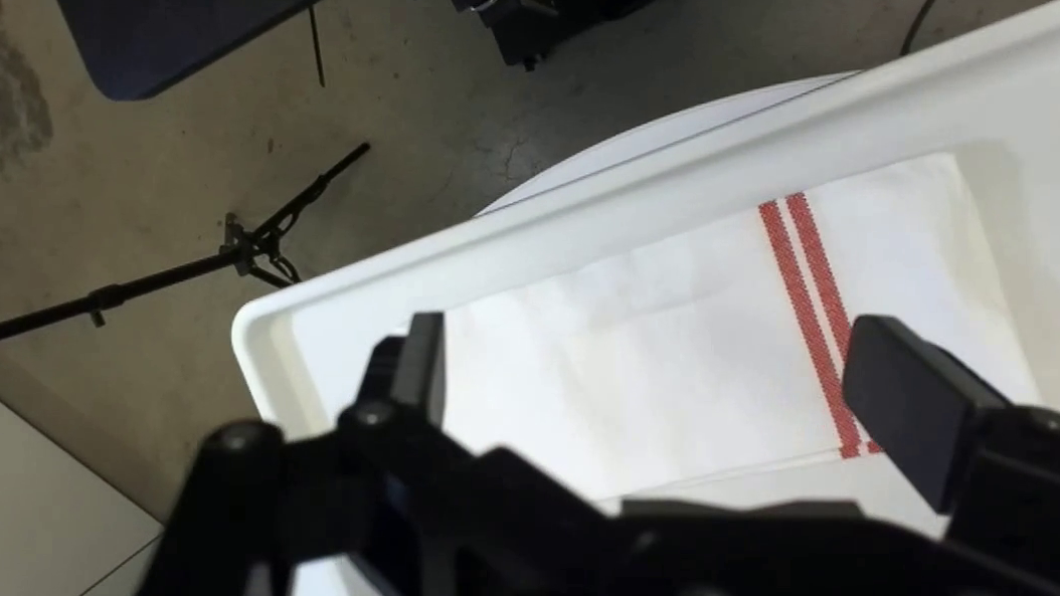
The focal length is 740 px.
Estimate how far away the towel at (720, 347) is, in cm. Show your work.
Physical span ≈ 15.0 cm
Edges: (684, 233), (760, 470)
Span in pixels = √((760 - 684)² + (470 - 233)²) = 249 px
Distance = focal length × physical span / span in pixels = 740 × 15.0 / 249 = 44.6 cm
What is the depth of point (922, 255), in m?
0.386
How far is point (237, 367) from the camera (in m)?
1.509
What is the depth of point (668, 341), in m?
0.442
